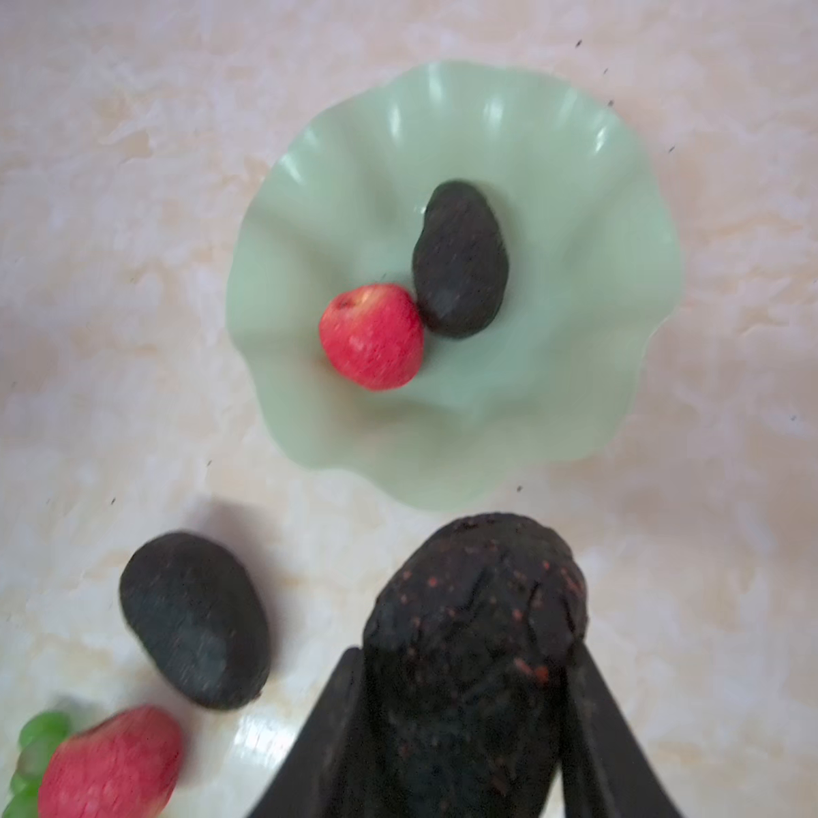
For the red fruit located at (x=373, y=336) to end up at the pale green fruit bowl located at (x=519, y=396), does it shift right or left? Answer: right
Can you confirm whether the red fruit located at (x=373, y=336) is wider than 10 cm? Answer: no
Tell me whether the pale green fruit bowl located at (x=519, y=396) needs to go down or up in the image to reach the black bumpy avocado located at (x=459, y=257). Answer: up
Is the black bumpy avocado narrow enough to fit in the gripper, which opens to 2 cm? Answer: no
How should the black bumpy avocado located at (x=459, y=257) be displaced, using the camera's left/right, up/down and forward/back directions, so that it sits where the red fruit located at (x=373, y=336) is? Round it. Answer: left by 4 cm, down by 4 cm, back by 0 cm
